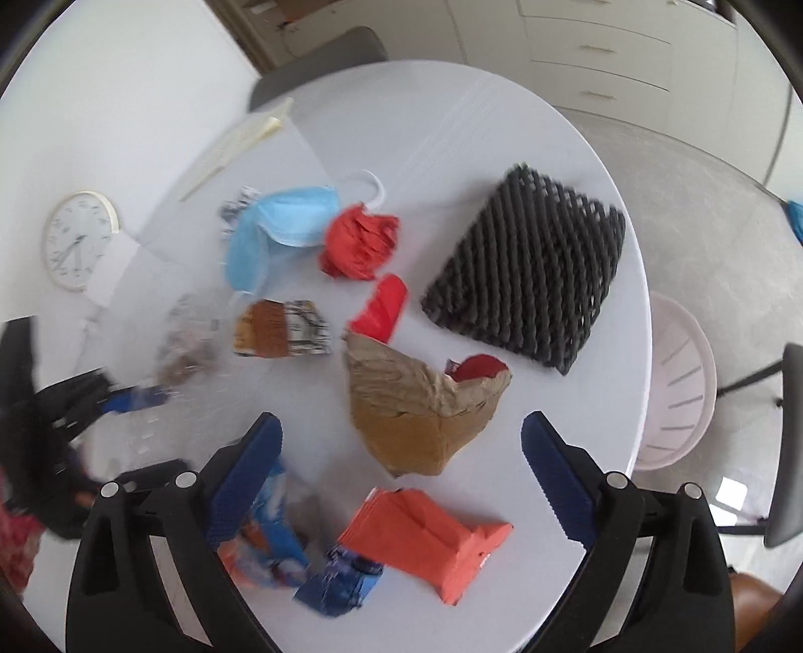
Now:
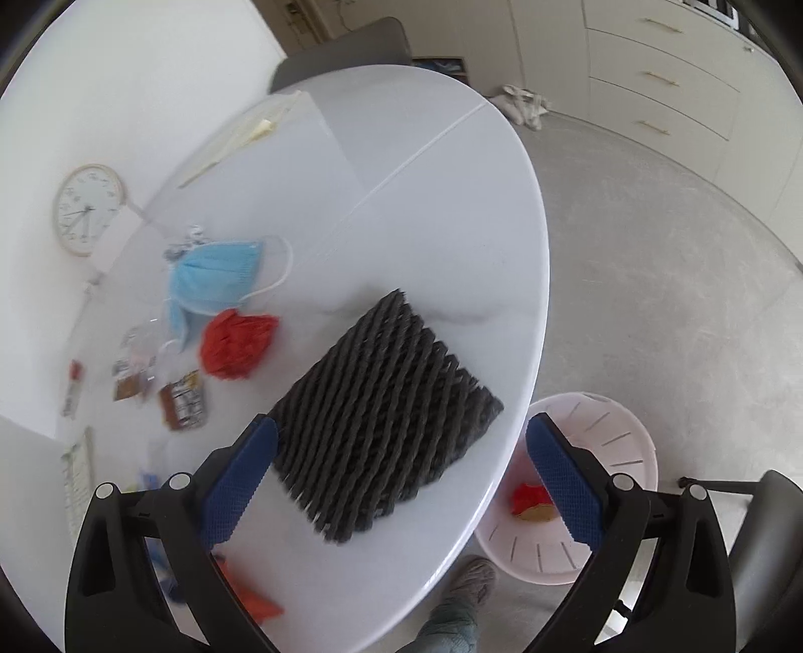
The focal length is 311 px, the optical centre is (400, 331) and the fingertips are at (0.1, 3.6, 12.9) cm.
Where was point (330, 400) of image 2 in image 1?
[506, 242]
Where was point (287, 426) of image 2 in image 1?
[470, 279]
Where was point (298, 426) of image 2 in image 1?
[482, 273]
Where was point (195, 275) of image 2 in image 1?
[275, 211]
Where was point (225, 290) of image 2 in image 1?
[313, 220]
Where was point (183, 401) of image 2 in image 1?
[301, 320]
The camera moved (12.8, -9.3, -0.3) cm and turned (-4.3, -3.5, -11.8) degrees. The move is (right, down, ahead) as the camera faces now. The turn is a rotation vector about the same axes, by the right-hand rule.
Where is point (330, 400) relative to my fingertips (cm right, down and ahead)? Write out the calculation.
In image 1: (506, 242)
Lens distortion: small
With the camera's turn undone = (506, 242) rotated by (4.3, 3.5, 11.8) degrees = (550, 241)
Parallax in x = 550 - 330 = 220 px
Pixels from centre = 550 - 400 = 150 px
Depth = (focal length * move right - pixels from centre * move ahead) / parallax = (311 * 12.8 - 150 * (-0.3)) / 220 = (3980.8 - (-45)) / 220 = 4025.8 / 220 = 18.3 cm
Right of the camera ≈ -4.3 cm
Down from the camera ≈ 4.2 cm
From the fingertips = (right, down, depth) - fingertips = (-4.3, 4.2, 18.3) - (0.1, 3.6, 12.9) = (-4.4, 0.6, 5.4) cm
Would the fingertips close on that exact spot? no
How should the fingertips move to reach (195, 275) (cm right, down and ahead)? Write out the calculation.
In image 1: (275, 211)
Lens distortion: too large to triangulate
Depth ≈ 24.6 cm
Right of the camera ≈ -19.5 cm
Down from the camera ≈ -5.3 cm
From the fingertips = (right, down, depth) - fingertips = (-19.5, -5.3, 24.6) - (0.1, 3.6, 12.9) = (-19.6, -8.9, 11.7) cm
Would the fingertips close on that exact spot? no
